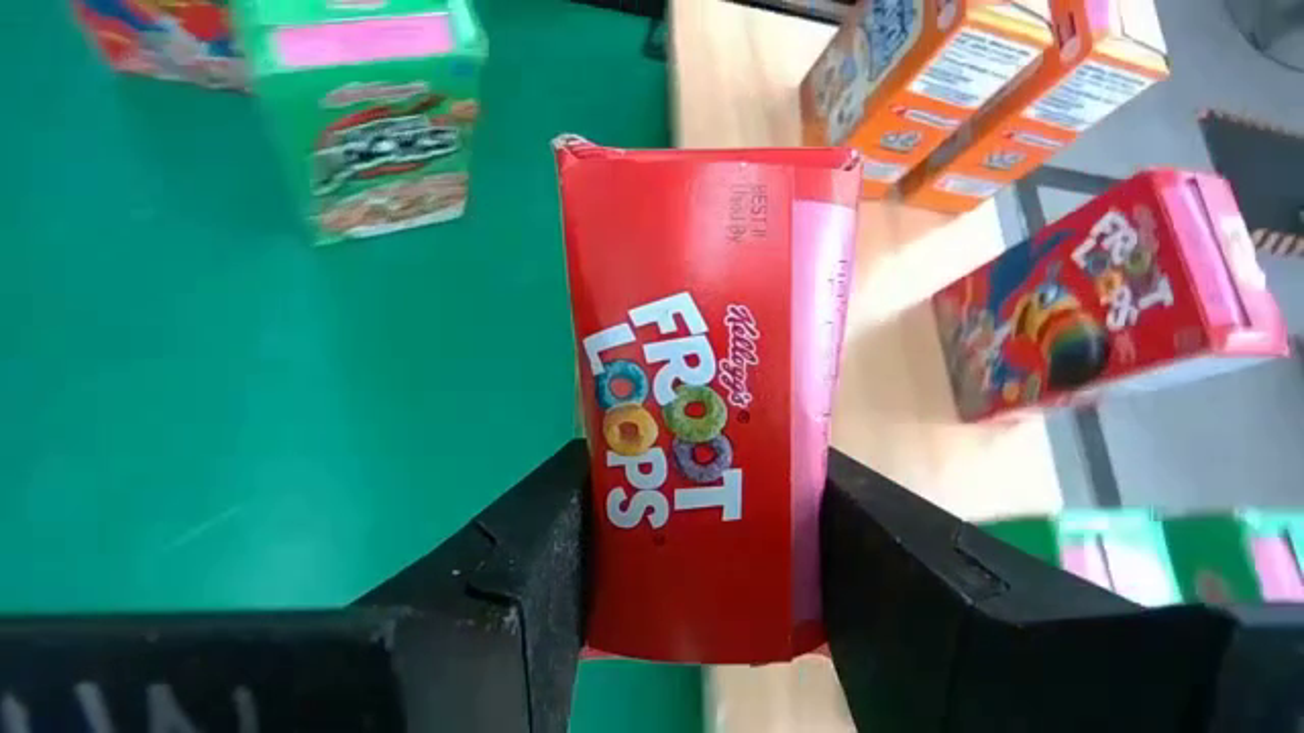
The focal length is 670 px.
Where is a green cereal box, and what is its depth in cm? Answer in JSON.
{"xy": [363, 64], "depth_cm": 21.3}
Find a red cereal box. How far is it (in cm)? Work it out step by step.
Pixel: (708, 231)
Endpoints: (684, 659), (707, 151)
Size in pixels = √((707 - 684)² + (659 - 151)²) = 509 px
Real size ≈ 6.6 cm
Distance = focal length × real size / size in pixels = 670 × 6.6 / 509 = 8.7 cm
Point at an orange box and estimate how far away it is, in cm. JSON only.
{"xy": [921, 58], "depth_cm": 26.4}
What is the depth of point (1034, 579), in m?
0.063
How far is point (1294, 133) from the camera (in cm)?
213.9
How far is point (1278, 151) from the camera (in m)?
2.086
